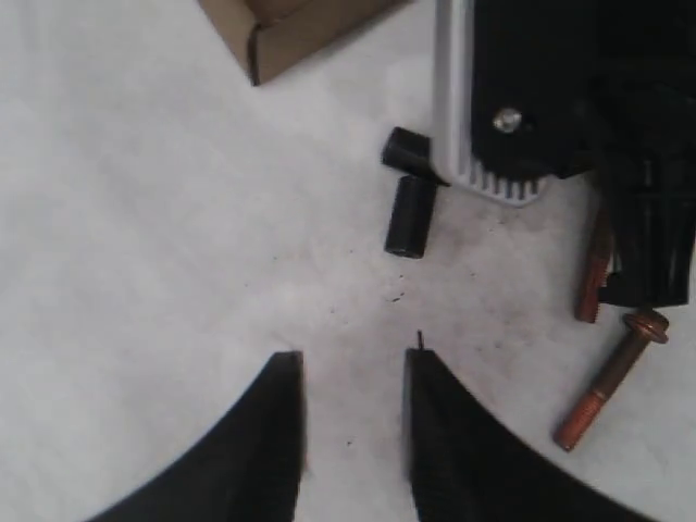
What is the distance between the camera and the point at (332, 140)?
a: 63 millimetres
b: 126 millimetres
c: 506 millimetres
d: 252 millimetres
d
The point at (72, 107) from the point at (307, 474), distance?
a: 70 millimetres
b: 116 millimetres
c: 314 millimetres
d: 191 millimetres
d
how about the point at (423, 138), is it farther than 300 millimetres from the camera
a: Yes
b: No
b
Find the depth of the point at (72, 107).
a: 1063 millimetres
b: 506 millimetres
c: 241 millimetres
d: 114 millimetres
c
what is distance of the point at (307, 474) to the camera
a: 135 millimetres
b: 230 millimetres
b
